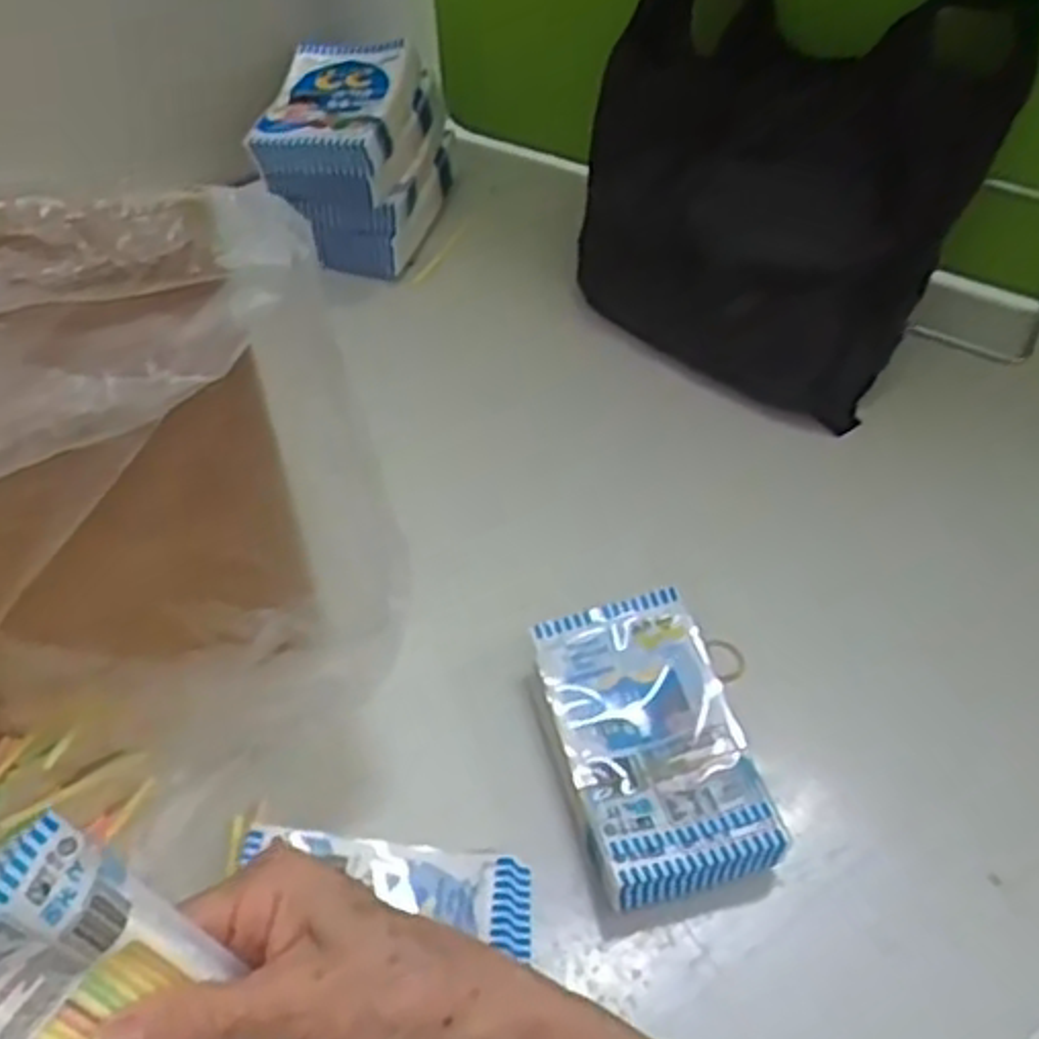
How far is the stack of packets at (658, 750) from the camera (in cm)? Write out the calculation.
Endpoints: (597, 607), (707, 891)
Actual size: about 12.4 cm
Size in pixels = sqrt((707 - 597)^2 + (891 - 607)^2) = 305 px
Focal length: about 1150 px
Depth = focal length * actual size / size in pixels = 1150 * 12.4 / 305 = 46.8 cm
